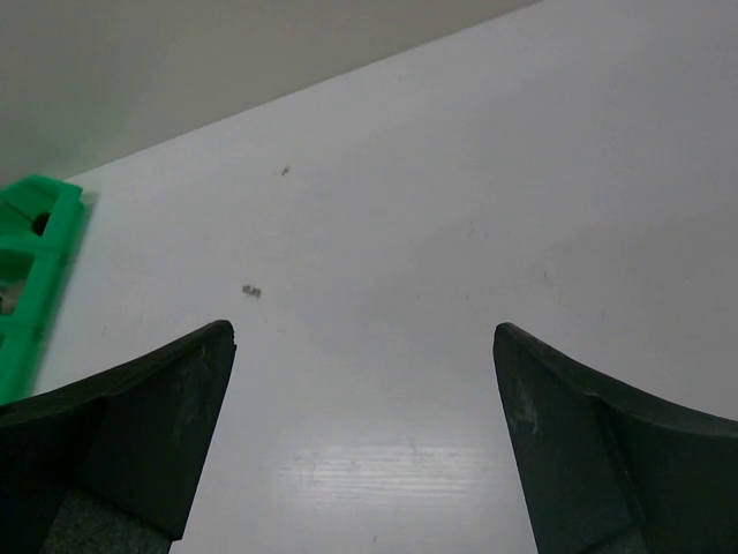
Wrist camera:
- What's the as-the-crow-flies distance from point column 509, row 144 to point column 318, row 461 in inches?
- Roughly 14.3 inches
- Need to know the nearer one: point column 230, row 124 or point column 472, row 443.
- Point column 472, row 443
- Looking at this photo, what's the depth of point column 664, row 458 in inches?
- Roughly 2.2 inches
- How far is point column 318, row 461 from where the picture was taken in inches?
- Roughly 16.0 inches
- Of point column 509, row 144 and point column 491, row 410, which one is farther from the camera?
- Point column 509, row 144
- What distance is point column 261, row 343 from the camera at in inches?
- Roughly 19.3 inches
